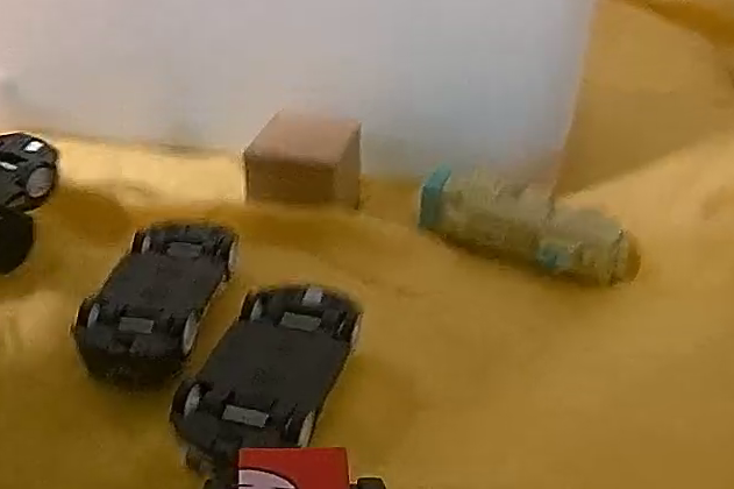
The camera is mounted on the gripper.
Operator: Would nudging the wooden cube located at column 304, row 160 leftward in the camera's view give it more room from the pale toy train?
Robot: yes
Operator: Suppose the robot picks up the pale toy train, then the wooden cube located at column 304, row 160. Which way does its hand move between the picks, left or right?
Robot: left
